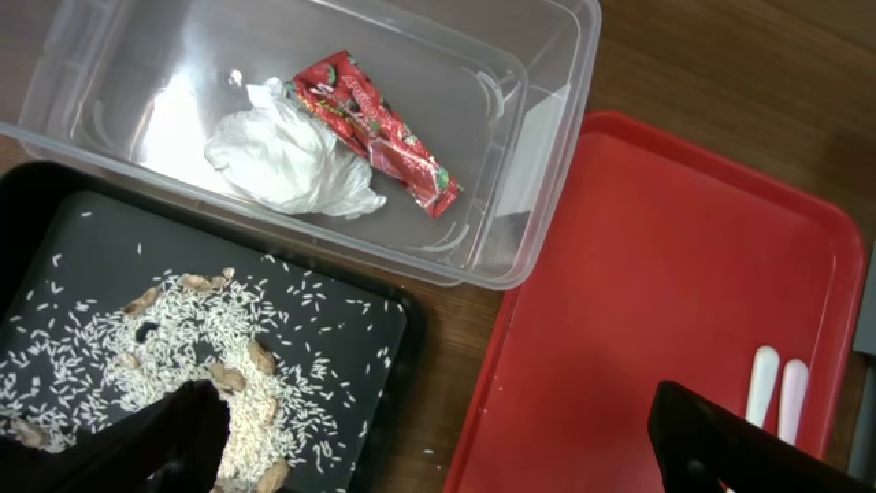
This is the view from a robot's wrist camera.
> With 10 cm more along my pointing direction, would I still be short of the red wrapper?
yes
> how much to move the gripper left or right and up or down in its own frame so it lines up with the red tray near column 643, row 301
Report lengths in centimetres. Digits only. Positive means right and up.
[+16.6, -12.5]
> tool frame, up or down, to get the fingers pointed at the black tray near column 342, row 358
down
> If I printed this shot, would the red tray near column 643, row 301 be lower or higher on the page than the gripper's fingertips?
higher
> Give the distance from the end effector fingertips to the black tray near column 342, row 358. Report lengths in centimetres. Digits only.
23.5
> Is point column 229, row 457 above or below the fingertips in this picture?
below
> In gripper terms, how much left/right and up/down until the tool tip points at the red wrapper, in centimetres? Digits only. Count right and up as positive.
[-3.9, +0.7]
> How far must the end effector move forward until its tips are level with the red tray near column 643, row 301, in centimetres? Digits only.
23.2
